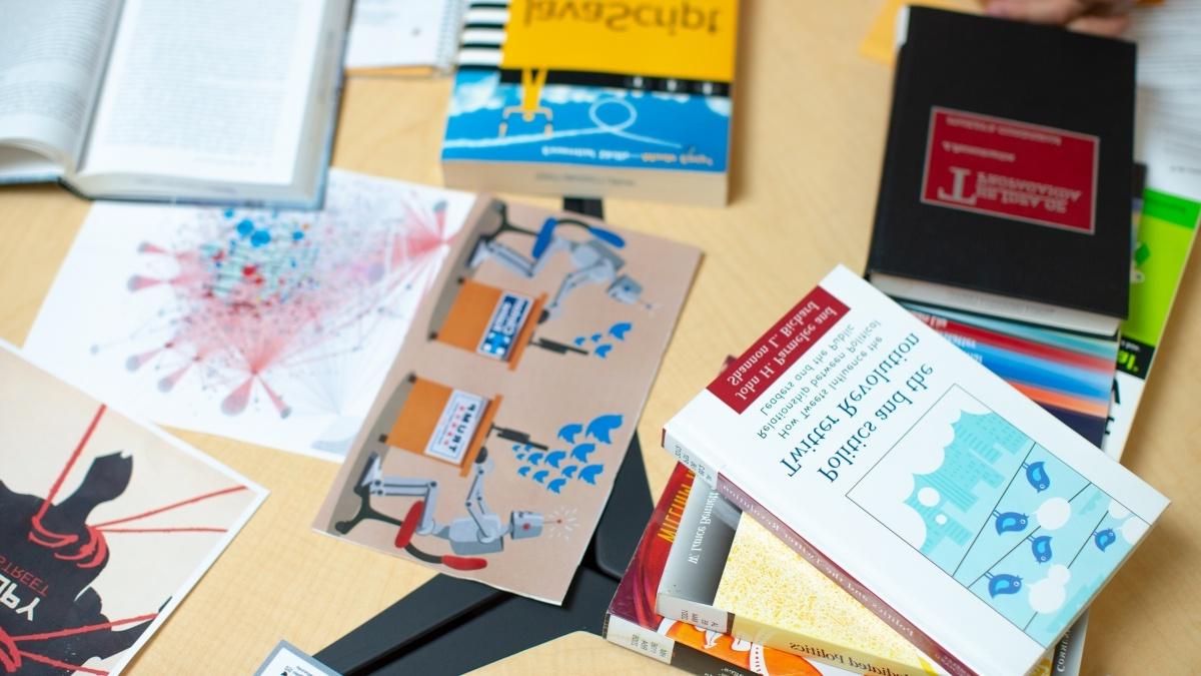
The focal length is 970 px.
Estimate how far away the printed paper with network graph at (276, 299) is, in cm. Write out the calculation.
Edges: (347, 171), (214, 435)
Actual size ≈ 24.7 cm
Apparent size = √((347 − 214)² + (435 − 171)²) = 296 px
Depth = focal length × actual size / apparent size = 970 × 24.7 / 296 = 80.9 cm
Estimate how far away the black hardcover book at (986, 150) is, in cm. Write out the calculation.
Edges: (1000, 18), (1000, 317)
Actual size ≈ 24.4 cm
Apparent size = 317 − 18 = 299 px
Depth = focal length × actual size / apparent size = 970 × 24.4 / 299 = 79.2 cm
